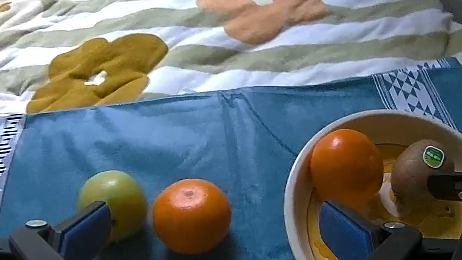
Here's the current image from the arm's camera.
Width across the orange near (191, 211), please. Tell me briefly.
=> roughly 5.6 centimetres
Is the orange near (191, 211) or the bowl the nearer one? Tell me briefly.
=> The orange, it seems.
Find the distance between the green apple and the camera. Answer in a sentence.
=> It's 26.8 centimetres away.
